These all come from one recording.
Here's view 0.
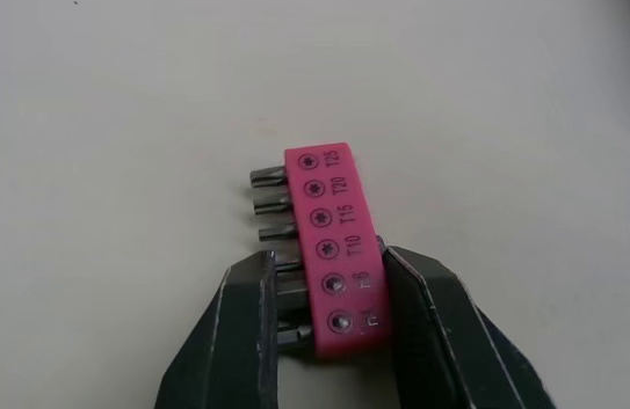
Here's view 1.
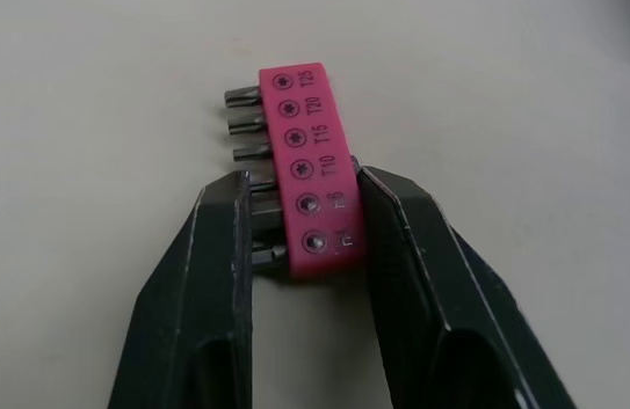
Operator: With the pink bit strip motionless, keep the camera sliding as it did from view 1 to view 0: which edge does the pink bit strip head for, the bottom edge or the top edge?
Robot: The bottom edge.
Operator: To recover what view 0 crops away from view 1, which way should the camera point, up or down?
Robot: Down.
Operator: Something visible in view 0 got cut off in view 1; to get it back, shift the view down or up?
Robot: Up.
